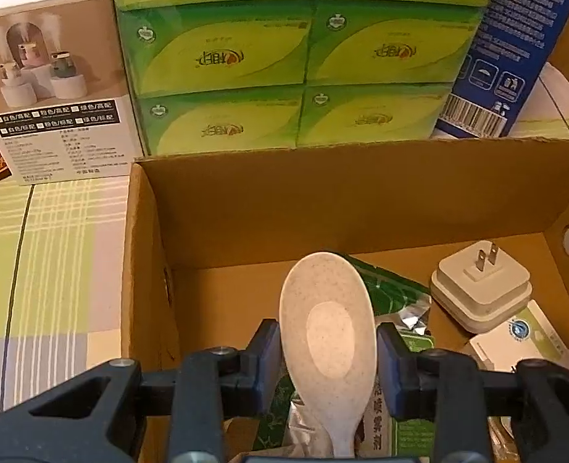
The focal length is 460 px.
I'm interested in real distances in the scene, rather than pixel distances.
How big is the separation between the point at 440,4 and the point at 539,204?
178mm

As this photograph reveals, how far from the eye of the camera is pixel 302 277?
16.4cm

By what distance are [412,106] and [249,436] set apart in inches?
11.70

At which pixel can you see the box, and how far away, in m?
[357,197], 0.294 m

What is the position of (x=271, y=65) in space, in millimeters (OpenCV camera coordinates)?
(-11, -121, 323)

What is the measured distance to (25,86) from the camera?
290mm

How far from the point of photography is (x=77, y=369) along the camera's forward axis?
11.86 inches

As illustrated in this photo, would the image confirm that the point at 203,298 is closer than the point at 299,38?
No

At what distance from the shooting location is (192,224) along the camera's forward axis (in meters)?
0.29

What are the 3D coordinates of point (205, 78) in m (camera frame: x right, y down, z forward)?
(-0.060, -0.112, 0.324)

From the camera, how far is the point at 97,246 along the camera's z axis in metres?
0.36

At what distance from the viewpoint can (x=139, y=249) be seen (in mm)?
219

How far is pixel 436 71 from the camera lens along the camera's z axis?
348 mm

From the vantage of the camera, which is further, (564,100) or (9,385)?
(564,100)

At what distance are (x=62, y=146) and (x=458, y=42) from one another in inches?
13.07

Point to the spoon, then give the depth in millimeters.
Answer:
(328, 340), 155 millimeters

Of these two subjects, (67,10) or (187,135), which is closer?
(67,10)

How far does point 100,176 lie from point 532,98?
0.49 meters

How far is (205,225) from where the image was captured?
0.29 metres
